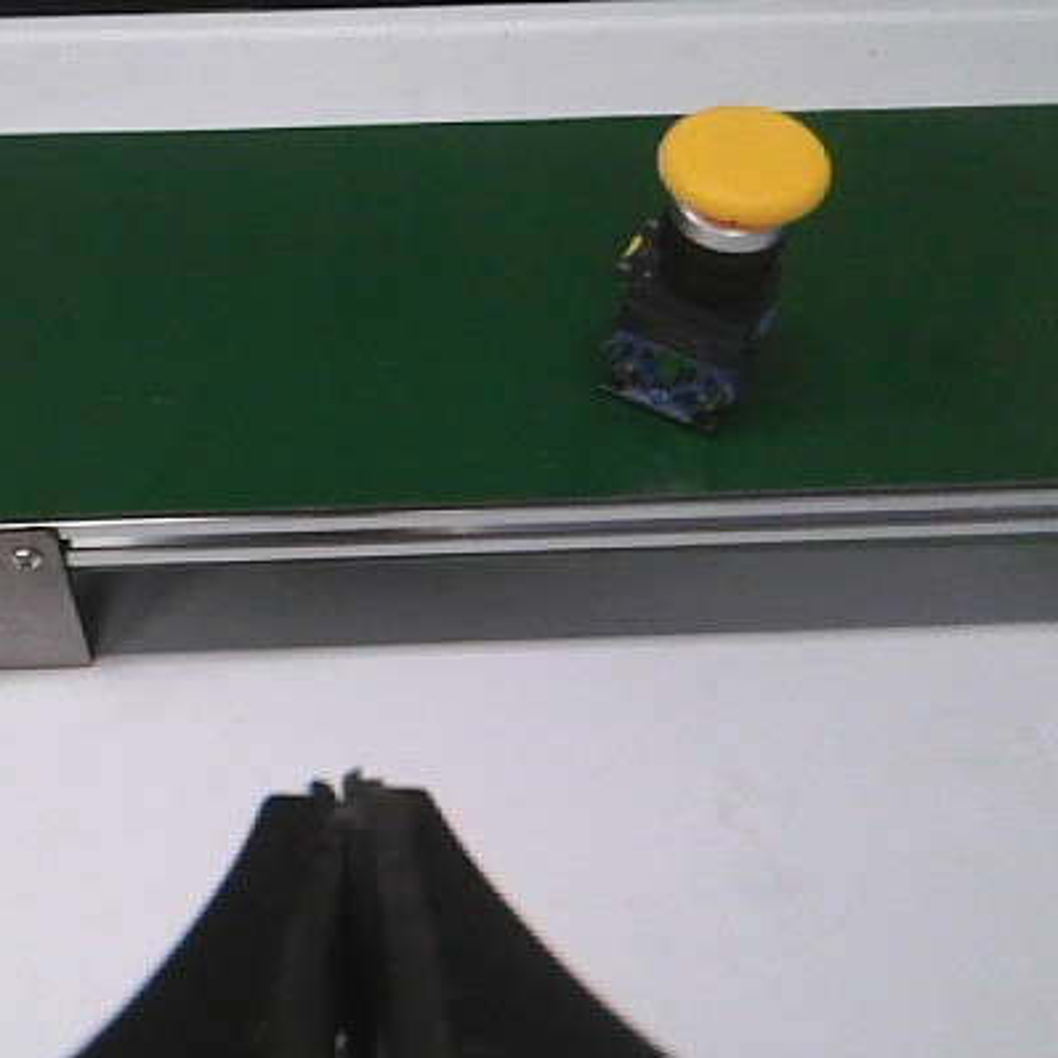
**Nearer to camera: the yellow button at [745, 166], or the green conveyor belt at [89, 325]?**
yellow button

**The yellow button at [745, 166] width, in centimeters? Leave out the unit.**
3.9

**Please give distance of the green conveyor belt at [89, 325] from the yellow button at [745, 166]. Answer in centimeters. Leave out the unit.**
17.8

